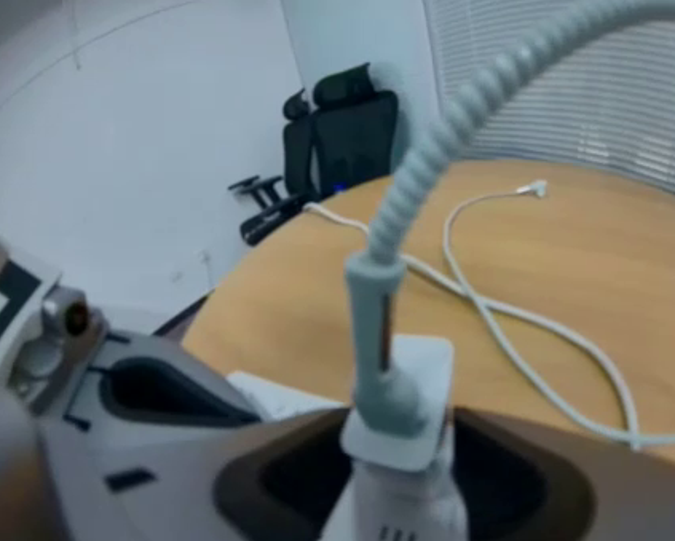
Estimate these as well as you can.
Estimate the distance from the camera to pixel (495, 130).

63.1 centimeters

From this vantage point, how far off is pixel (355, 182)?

113.3 centimeters

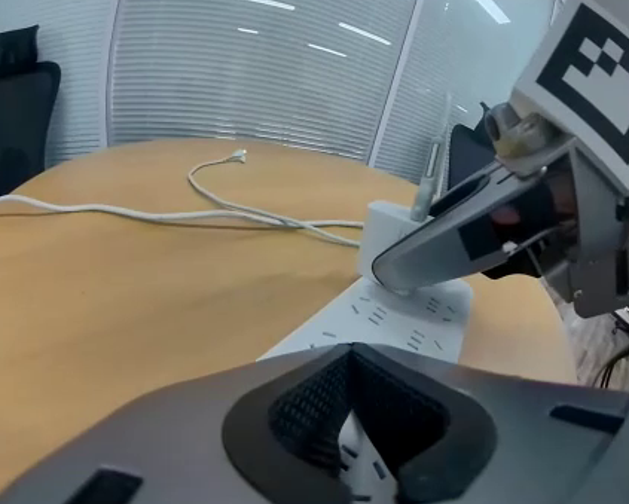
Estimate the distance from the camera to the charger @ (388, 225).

14.5 centimeters

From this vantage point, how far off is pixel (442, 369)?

6.8 centimeters

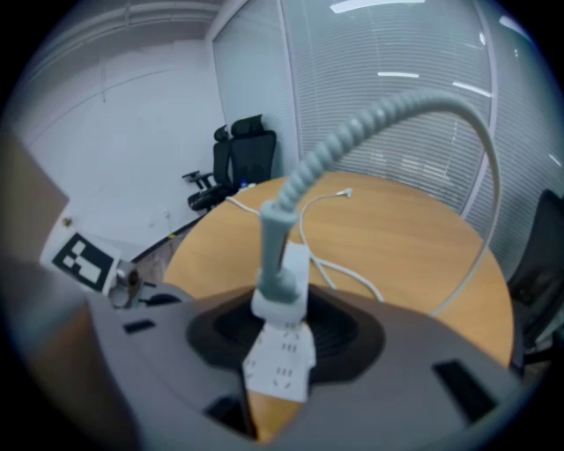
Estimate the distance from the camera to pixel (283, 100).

75.6 centimeters

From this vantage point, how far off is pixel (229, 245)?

31.2 centimeters

